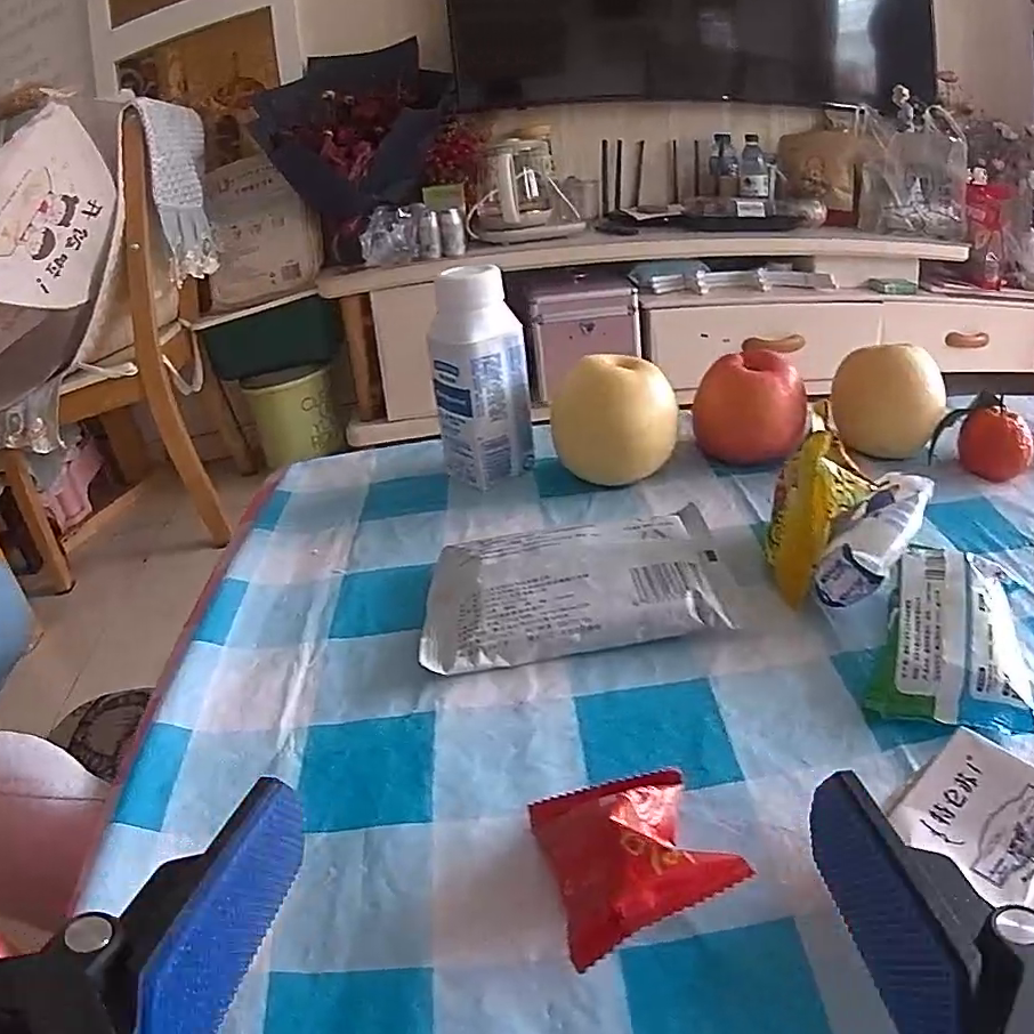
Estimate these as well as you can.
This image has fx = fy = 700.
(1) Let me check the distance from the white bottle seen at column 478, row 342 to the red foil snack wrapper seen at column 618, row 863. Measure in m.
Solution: 0.304 m.
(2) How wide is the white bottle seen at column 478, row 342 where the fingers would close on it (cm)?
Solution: 5.7 cm.
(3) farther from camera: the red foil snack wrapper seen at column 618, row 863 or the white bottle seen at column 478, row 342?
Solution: The white bottle.
